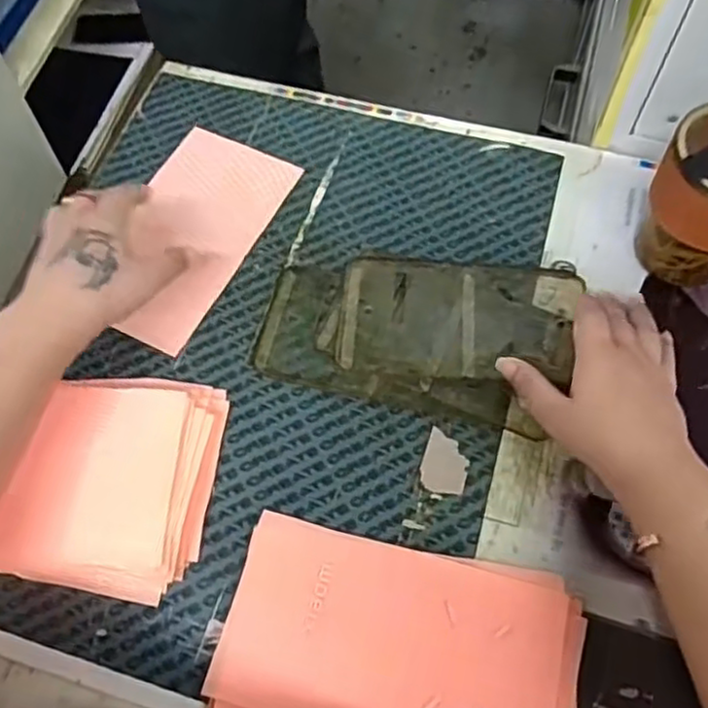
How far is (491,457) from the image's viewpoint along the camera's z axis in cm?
45.3

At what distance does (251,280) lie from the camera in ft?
1.707

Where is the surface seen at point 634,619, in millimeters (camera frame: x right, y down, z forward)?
(166, 157, 403)

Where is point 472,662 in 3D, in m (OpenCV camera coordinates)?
(0.067, 0.175, 0.387)

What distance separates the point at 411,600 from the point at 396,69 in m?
1.738

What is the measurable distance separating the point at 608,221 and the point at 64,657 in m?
0.491

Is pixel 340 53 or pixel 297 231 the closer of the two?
pixel 297 231

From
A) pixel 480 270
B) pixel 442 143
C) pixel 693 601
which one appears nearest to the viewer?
pixel 693 601

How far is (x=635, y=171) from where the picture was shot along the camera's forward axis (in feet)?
1.869

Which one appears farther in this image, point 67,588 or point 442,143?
point 442,143

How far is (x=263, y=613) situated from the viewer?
403 mm

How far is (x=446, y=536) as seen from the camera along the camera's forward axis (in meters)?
0.427

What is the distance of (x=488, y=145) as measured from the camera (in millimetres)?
579

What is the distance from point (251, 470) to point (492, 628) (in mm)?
178

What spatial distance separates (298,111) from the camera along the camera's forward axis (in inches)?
23.77

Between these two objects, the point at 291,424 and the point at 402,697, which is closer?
the point at 402,697

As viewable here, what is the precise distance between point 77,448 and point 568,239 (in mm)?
386

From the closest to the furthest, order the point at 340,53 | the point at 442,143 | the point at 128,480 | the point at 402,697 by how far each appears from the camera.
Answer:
1. the point at 402,697
2. the point at 128,480
3. the point at 442,143
4. the point at 340,53

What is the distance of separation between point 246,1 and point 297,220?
0.465 metres

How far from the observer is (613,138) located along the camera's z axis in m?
0.559

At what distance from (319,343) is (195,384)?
0.091m

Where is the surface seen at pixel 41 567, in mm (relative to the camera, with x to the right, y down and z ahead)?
(-184, 126, 402)

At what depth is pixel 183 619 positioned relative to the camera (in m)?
0.410
